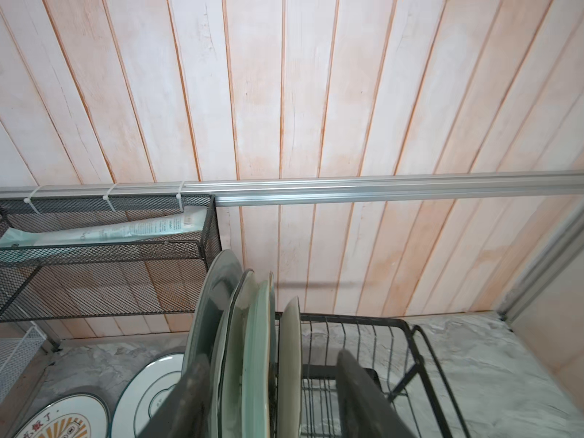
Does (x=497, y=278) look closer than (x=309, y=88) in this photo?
No

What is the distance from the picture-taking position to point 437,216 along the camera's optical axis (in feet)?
1.74

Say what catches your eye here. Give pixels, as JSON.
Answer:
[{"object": "black mesh basket", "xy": [81, 265]}]

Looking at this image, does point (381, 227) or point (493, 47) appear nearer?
point (493, 47)

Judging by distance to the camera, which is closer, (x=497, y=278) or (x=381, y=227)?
(x=381, y=227)

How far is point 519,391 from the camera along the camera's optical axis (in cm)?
54.8

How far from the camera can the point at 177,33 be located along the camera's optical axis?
309 mm

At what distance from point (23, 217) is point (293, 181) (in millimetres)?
423

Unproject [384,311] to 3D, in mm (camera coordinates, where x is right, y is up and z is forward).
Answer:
(245, -233, 677)

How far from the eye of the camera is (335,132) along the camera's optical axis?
1.349ft

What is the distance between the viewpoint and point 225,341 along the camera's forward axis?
18.5 centimetres

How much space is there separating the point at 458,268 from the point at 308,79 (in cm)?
54.9

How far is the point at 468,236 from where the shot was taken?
1.878 ft

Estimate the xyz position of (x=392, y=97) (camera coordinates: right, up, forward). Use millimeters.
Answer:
(152, 173, 394)

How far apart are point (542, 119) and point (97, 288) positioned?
885 millimetres

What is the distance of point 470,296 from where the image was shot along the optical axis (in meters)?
0.69

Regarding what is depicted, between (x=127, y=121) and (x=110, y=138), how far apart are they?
0.04 meters

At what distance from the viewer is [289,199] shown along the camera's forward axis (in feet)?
1.34
